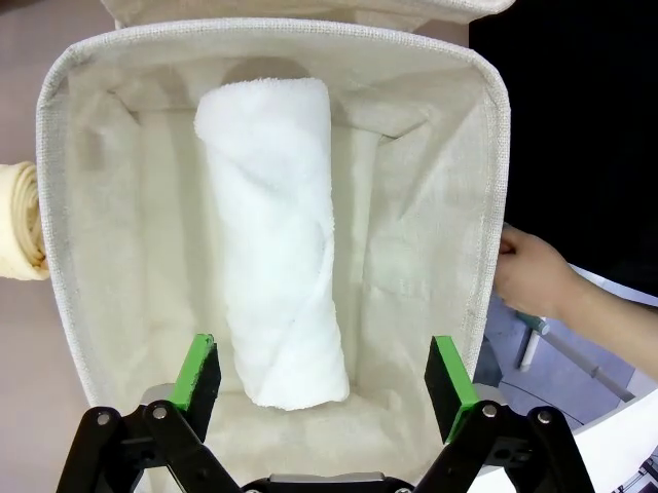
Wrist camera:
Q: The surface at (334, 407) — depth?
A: 11.9 inches
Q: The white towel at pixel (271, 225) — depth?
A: 7.6 inches
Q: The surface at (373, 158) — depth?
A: 10.7 inches
